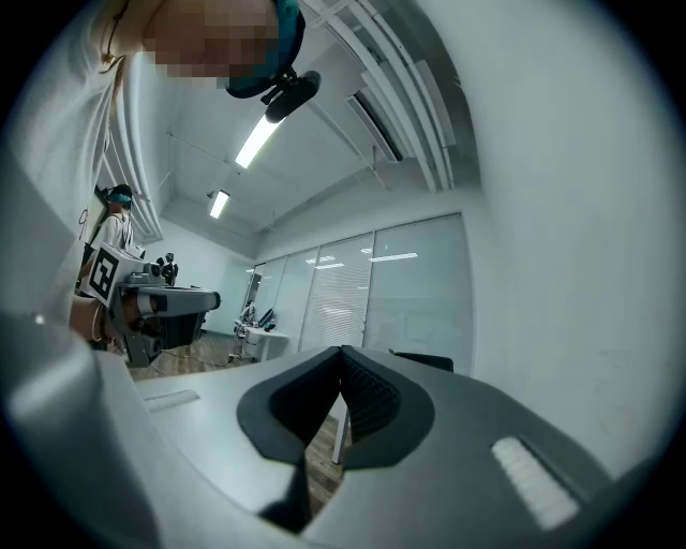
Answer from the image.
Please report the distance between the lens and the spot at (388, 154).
About 66.4 inches from the camera.

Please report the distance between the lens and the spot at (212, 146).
About 76.9 inches from the camera.

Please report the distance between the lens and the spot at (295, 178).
About 110.5 inches from the camera.

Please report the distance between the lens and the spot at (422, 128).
About 46.0 inches from the camera.

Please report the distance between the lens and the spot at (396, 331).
About 63.8 inches from the camera.

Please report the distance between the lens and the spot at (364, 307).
About 77.2 inches from the camera.

